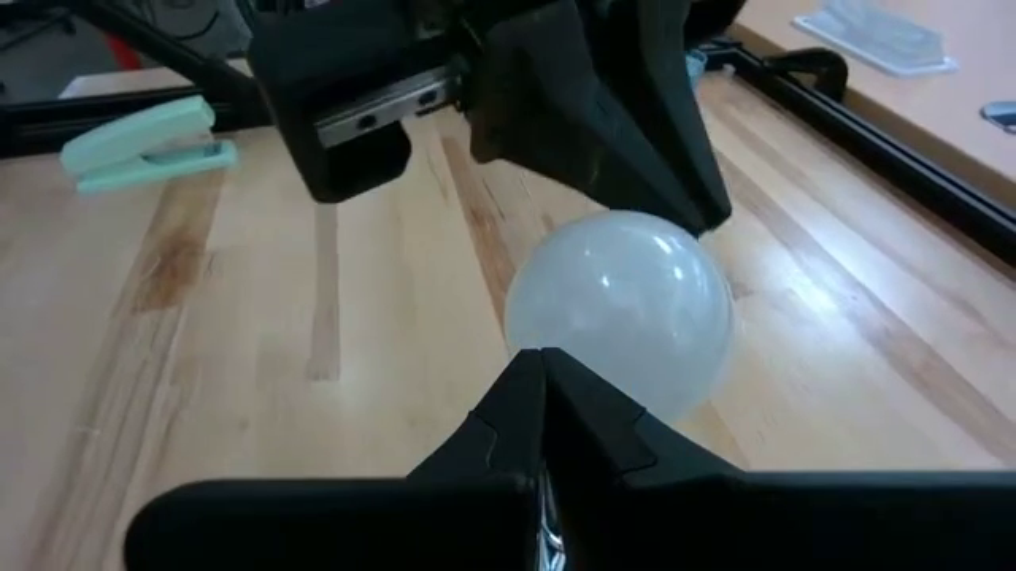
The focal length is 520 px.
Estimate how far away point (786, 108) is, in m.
0.49
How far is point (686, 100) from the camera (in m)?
0.15
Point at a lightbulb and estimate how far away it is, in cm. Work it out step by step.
Position in the image: (619, 294)
Edges: (530, 256), (729, 351)
Span in the image = √((729 − 530)² + (351 − 256)²) = 221 px
Physical span ≈ 5.7 cm
Distance = focal length × physical span ÷ span in the image = 520 × 5.7 ÷ 221 = 13.4 cm
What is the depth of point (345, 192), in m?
0.17
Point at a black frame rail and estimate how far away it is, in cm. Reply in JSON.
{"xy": [43, 124], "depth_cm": 46.4}
